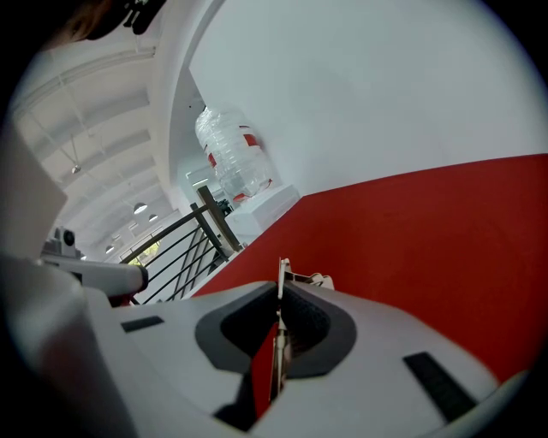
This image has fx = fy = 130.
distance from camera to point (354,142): 37.3 centimeters
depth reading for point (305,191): 61.7 centimeters
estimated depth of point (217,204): 190.0 centimeters
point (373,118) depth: 28.9 centimeters
